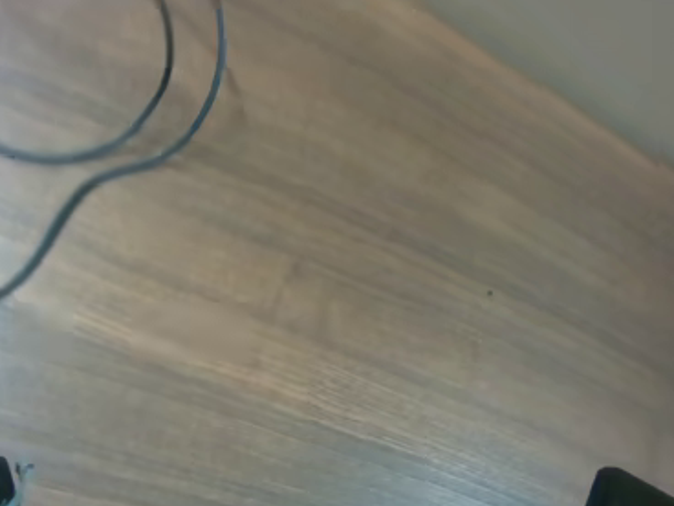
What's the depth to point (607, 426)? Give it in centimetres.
51.0cm

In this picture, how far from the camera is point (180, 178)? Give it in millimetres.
403mm

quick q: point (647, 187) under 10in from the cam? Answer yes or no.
No

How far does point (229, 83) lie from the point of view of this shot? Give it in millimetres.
442mm

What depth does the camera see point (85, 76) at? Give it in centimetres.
39.5cm

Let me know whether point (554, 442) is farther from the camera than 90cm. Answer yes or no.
No

